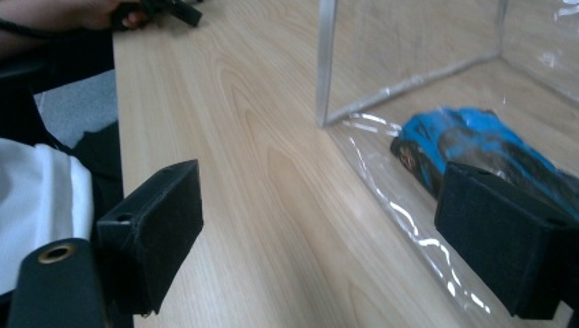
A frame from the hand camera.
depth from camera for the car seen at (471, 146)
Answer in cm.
Approximately 19.6 cm.
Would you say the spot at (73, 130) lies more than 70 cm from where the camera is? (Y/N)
Y.
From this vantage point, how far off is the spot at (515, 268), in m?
Approximately 0.067 m.
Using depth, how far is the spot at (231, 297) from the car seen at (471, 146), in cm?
Approximately 18.2 cm.
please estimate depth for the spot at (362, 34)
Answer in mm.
Approximately 361 mm.
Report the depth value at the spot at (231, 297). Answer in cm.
Approximately 18.0 cm.
